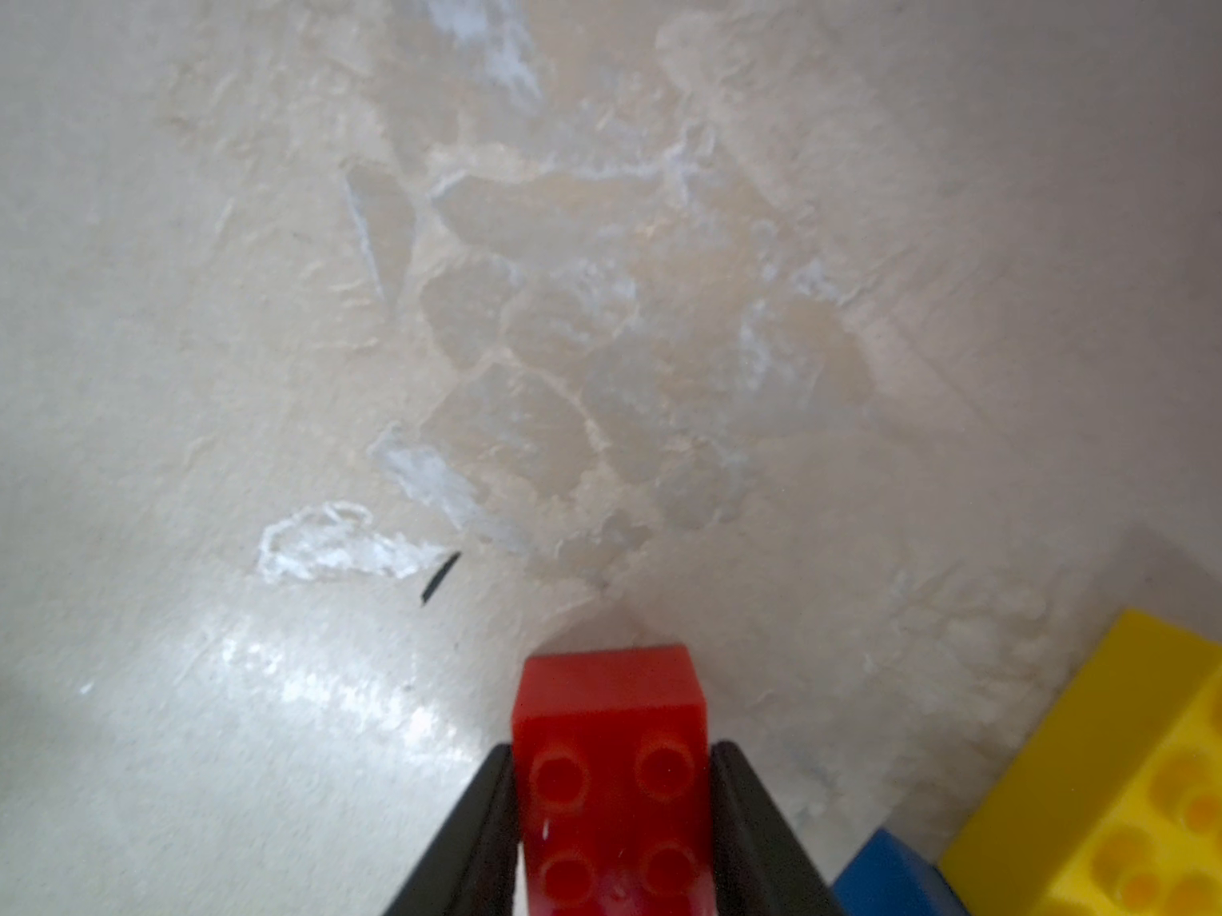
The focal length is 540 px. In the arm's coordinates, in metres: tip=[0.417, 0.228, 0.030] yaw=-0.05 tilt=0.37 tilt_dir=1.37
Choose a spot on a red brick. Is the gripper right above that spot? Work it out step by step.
Red brick: at (608, 690)
Going straight down, the gripper lands at: (618, 782)
Offset right in the picture ≈ -0.002 m
Offset up in the picture ≈ 0.016 m
Picture right, in the arm's axes = (cos(yaw), sin(yaw)) = (cos(-0.05), sin(-0.05)) = (0.999, -0.050)
Picture up, in the arm's axes = (-sin(yaw), cos(yaw)) = (0.050, 0.999)
Move = offset right * picture right + offset up * picture up = -0.002 * (0.999, -0.050) + 0.016 * (0.050, 0.999) = (-0.001, 0.016) m
Target = tip + move = (0.417, 0.228) + (-0.001, 0.016) = (0.416, 0.244) m
Distance to move = sqrt((-0.001)^2 + 0.016^2) = 0.016 m
Lined up (within 0.02 m)? 0.016 < 0.02, so yes
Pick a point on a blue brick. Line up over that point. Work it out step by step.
Blue brick: at (901, 898)
Going straight down, the gripper lands at: (618, 782)
Offset right in the picture ≈ 0.054 m
Offset up in the picture ≈ -0.024 m
Picture right, in the arm's axes = (cos(yaw), sin(yaw)) = (cos(-0.05), sin(-0.05)) = (0.999, -0.050)
Picture up, in the arm's axes = (-sin(yaw), cos(yaw)) = (0.050, 0.999)
Move = offset right * picture right + offset up * picture up = 0.054 * (0.999, -0.050) + (-0.024) * (0.050, 0.999) = (0.053, -0.027) m
Target = tip + move = (0.417, 0.228) + (0.053, -0.027) = (0.470, 0.201) m
Distance to move = sqrt(0.053^2 + (-0.027)^2) = 0.059 m
Already lined up (within 0.02 m)? 0.059 >= 0.02, so no
